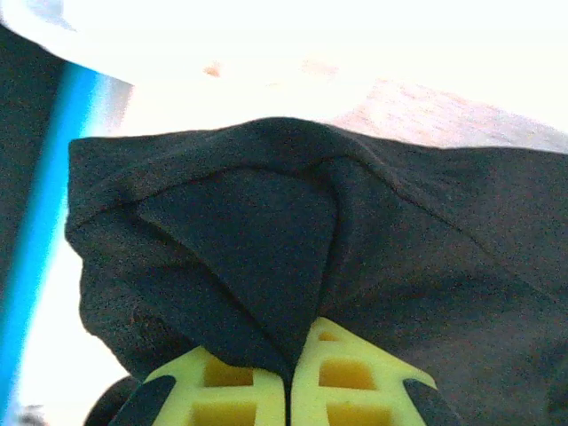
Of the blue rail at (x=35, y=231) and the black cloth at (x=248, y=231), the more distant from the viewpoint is the blue rail.
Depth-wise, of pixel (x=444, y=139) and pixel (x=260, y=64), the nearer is pixel (x=260, y=64).
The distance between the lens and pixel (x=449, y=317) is 18.2 centimeters.
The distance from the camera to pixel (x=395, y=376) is 6.3 centimeters.
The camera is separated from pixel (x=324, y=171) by 10.0 centimeters.
